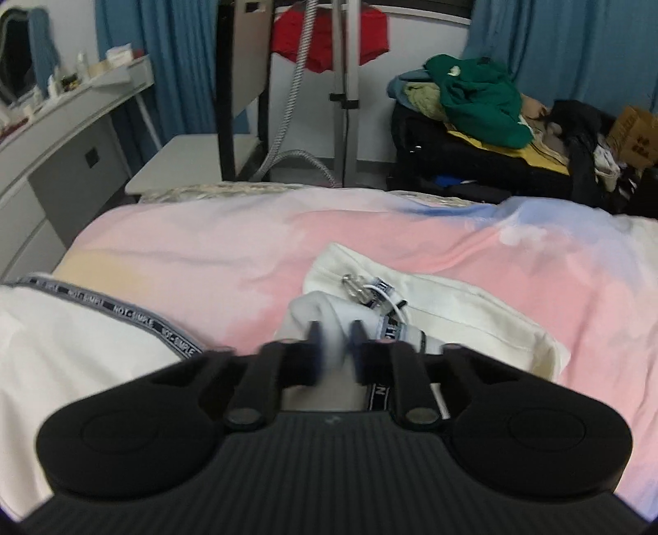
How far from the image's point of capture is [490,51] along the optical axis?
1.01m

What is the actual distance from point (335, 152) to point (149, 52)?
1.17 metres

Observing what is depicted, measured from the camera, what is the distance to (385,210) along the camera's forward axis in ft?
1.07

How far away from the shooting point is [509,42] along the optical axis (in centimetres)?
96.2

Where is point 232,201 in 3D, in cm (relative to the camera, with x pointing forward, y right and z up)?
(31.7, -11.2, 6.2)

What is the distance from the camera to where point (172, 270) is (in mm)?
264

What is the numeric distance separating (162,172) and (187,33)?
0.84m

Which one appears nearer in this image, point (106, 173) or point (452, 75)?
point (452, 75)

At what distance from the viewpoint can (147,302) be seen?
240 millimetres

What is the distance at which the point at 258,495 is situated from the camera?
3.9cm

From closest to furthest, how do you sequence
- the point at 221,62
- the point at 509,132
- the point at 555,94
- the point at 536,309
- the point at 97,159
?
the point at 536,309
the point at 221,62
the point at 509,132
the point at 555,94
the point at 97,159

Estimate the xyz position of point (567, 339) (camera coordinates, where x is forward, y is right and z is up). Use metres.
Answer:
(0.231, 0.229, -0.080)

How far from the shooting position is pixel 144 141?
1.50 meters

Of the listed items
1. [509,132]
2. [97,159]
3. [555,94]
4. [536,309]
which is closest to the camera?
[536,309]

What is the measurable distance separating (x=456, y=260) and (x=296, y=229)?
0.16m

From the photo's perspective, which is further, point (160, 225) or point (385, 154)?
point (385, 154)

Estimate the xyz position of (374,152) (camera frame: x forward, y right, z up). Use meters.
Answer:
(1.523, 0.205, 0.546)

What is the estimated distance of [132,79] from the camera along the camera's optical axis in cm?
100.5

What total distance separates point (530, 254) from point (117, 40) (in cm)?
198.0

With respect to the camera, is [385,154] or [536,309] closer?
[536,309]

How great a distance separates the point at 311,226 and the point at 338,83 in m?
0.88

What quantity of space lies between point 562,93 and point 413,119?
90.9cm

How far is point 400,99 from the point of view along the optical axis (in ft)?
3.62
